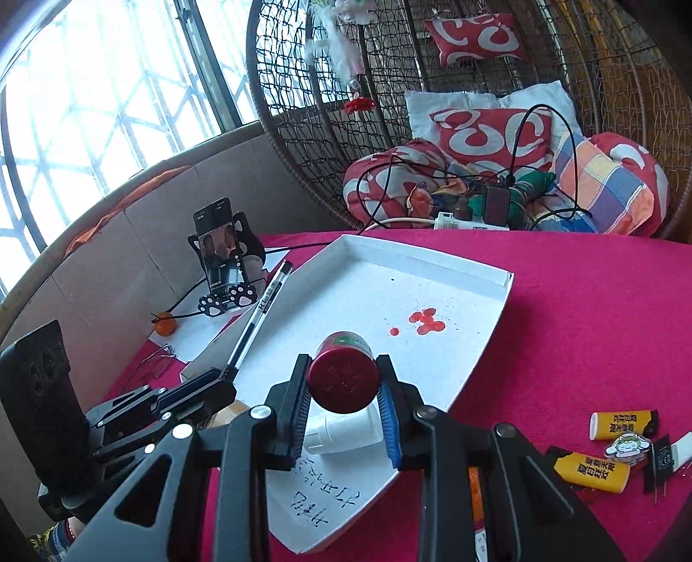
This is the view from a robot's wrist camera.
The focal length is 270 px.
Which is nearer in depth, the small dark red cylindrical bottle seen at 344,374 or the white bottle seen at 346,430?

The small dark red cylindrical bottle

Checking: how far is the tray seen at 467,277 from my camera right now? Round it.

27 cm

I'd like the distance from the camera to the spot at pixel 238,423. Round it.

7 cm

